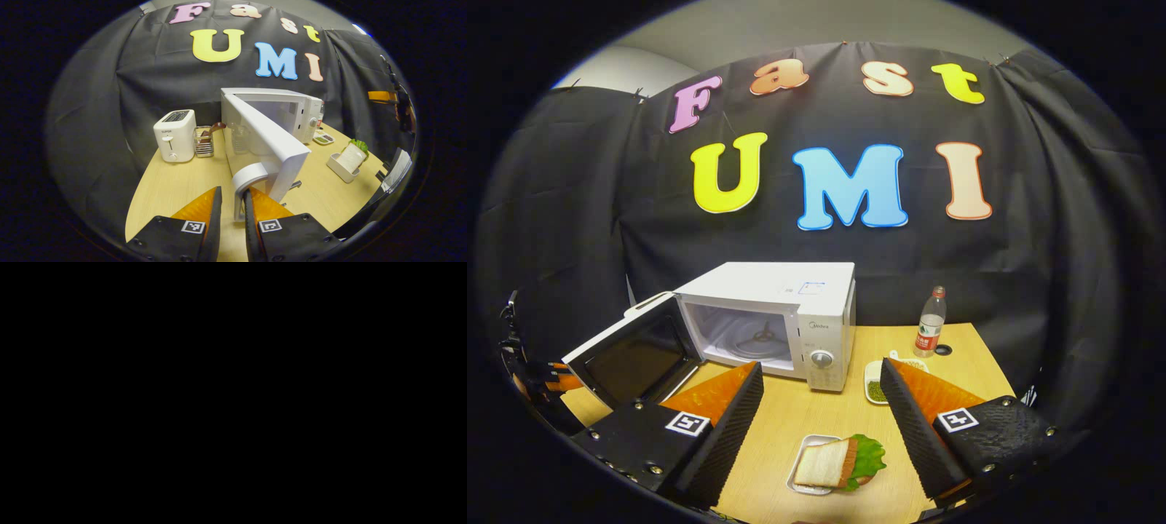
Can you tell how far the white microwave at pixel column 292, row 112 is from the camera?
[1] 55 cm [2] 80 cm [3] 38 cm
1

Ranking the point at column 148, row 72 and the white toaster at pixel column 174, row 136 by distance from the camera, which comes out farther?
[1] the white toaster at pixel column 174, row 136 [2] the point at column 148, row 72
2

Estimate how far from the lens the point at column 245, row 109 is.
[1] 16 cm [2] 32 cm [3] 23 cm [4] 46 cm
3

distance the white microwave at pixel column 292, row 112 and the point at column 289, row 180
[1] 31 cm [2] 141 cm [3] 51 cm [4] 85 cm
3

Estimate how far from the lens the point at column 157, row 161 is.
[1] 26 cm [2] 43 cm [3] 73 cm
2

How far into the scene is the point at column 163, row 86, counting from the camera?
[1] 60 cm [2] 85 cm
1

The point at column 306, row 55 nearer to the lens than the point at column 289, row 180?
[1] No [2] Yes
1

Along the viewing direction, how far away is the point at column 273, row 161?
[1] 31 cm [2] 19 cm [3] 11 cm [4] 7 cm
3

